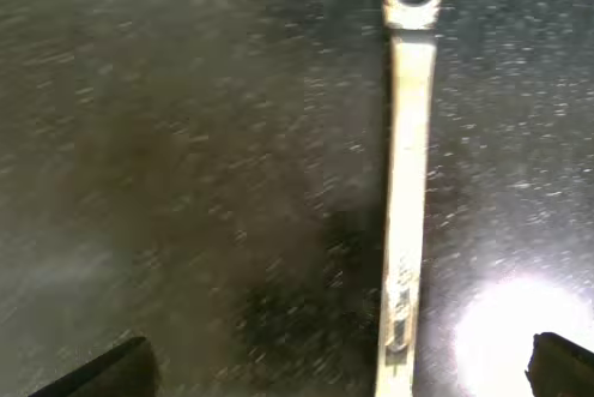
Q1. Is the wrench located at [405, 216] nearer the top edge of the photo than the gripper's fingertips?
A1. yes

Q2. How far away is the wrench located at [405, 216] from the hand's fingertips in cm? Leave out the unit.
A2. 6.7

